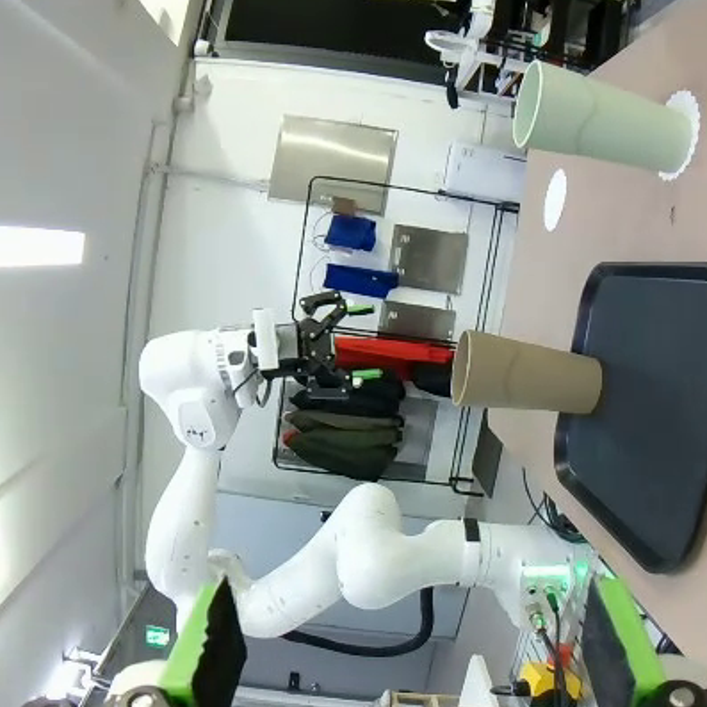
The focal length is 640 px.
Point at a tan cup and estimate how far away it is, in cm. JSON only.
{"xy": [495, 373], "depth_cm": 66.8}
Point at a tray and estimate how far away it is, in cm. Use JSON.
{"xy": [663, 325], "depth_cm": 56.7}
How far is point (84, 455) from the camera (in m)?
3.66
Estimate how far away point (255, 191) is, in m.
4.17
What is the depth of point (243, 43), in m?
3.98
